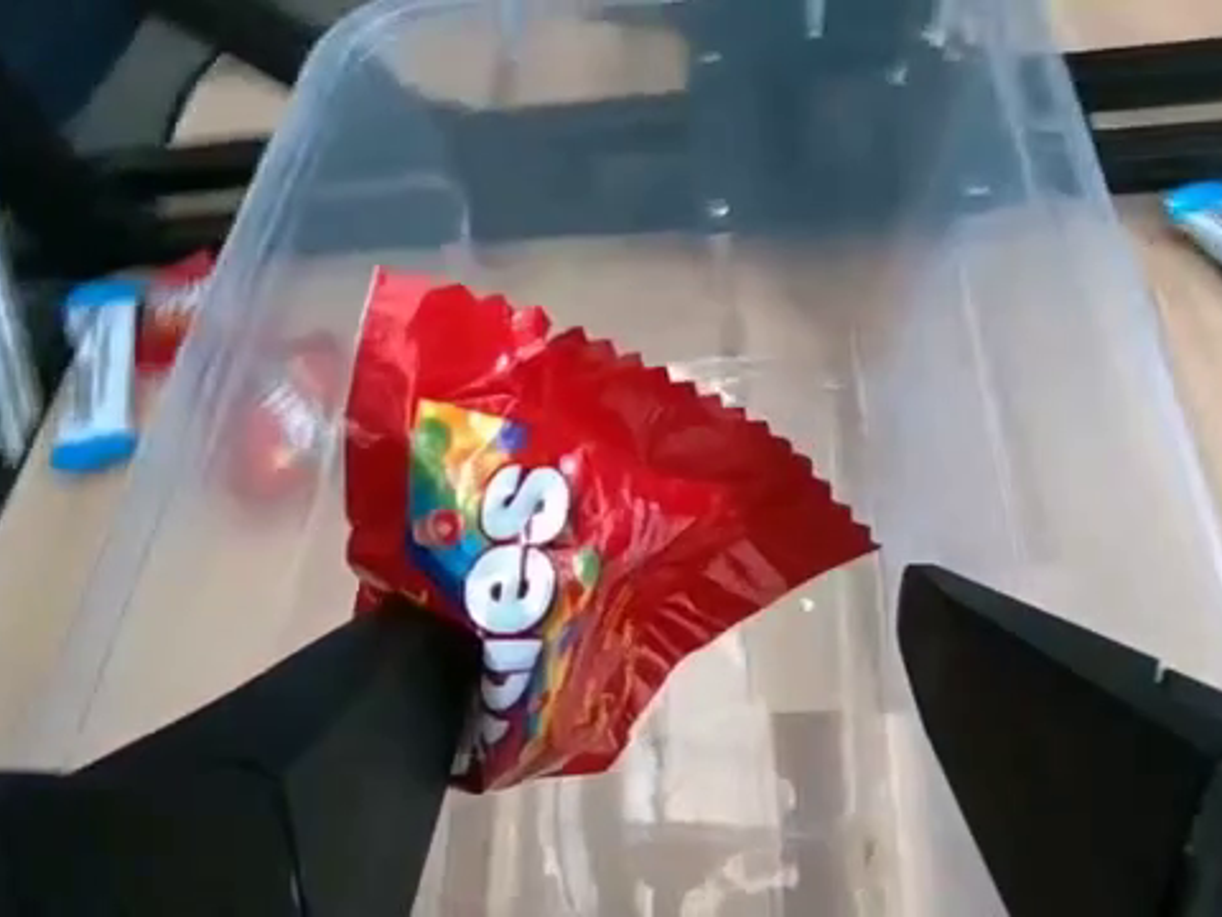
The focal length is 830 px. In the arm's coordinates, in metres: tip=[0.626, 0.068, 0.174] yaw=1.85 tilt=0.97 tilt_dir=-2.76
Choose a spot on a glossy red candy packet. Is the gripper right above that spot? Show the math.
Glossy red candy packet: at (594, 513)
Spot straight below the gripper: (731, 838)
Error right in the picture ≈ -0.010 m
Error up in the picture ≈ 0.001 m
Picture right, in the arm's axes = (cos(yaw), sin(yaw)) = (cos(1.85), sin(1.85)) = (-0.276, 0.961)
Picture up, in the arm's axes = (-sin(yaw), cos(yaw)) = (-0.961, -0.276)
Move = error right × picture right + error up × picture up = -0.010 × (-0.276, 0.961) + 0.001 × (-0.961, -0.276) = (0.002, -0.010) m
New position = tip + move = (0.626, 0.068) + (0.002, -0.010) = (0.628, 0.058) m
Length of the move = √(0.002² + (-0.010)²) = 0.010 m
Lined up (within 0.02 m)? 0.010 < 0.02, so yes
